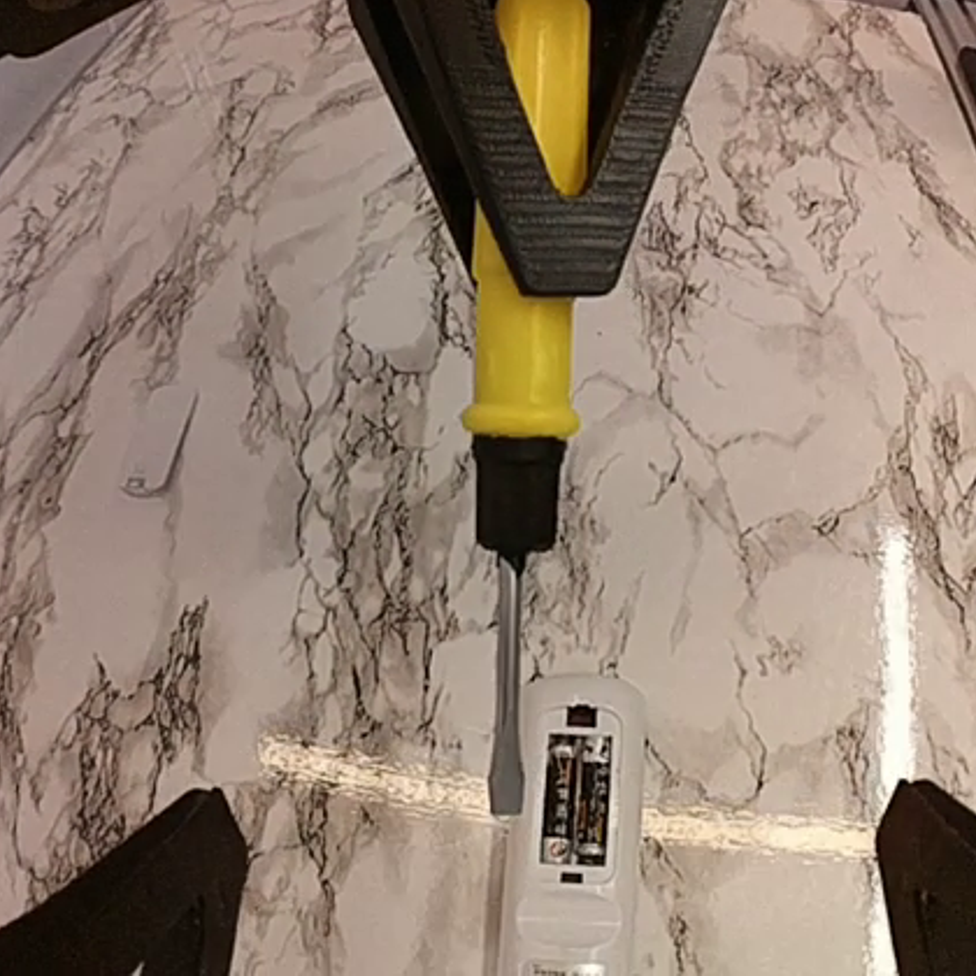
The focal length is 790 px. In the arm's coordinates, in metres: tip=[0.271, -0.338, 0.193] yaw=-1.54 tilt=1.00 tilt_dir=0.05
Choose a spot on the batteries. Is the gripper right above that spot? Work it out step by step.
Batteries: pixel (579, 791)
Where the gripper would land: (577, 873)
Offset right in the image ≈ 0.001 m
Offset up in the image ≈ 0.029 m
Image right, in the arm's axes = (cos(yaw), sin(yaw)) = (cos(-1.54), sin(-1.54)) = (0.031, -1.000)
Image up, in the arm's axes = (-sin(yaw), cos(yaw)) = (1.000, 0.031)
Move = offset right × image right + offset up × image up = 0.001 × (0.031, -1.000) + 0.029 × (1.000, 0.031) = (0.029, 0.000) m
Target = tip + move = (0.271, -0.338) + (0.029, 0.000) = (0.300, -0.338) m
Length of the move = √(0.029² + 0.000²) = 0.029 m
Lined up (within 0.02 m)? 0.029 ≥ 0.02, so no
